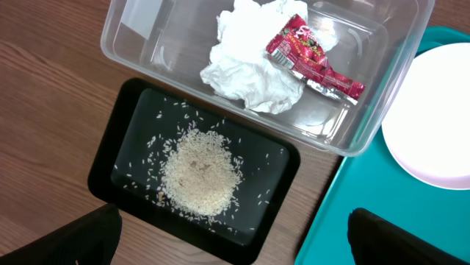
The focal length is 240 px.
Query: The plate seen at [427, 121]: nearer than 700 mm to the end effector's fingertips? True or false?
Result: true
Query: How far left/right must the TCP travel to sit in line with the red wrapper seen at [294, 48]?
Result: 77 mm right
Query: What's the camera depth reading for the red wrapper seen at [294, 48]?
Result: about 313 mm
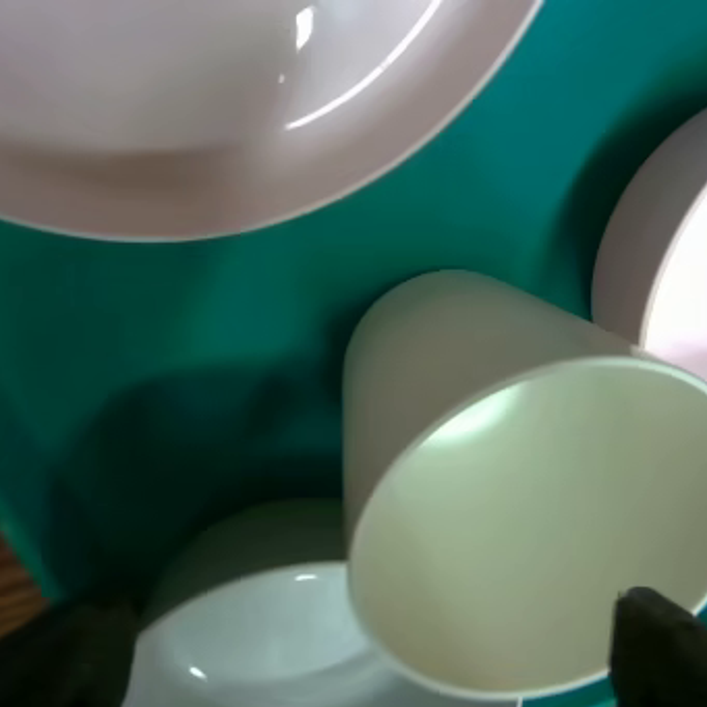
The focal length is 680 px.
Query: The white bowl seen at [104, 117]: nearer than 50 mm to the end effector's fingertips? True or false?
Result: false
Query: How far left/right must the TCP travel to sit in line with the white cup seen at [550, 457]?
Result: 46 mm right
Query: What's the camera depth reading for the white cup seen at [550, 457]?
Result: about 173 mm
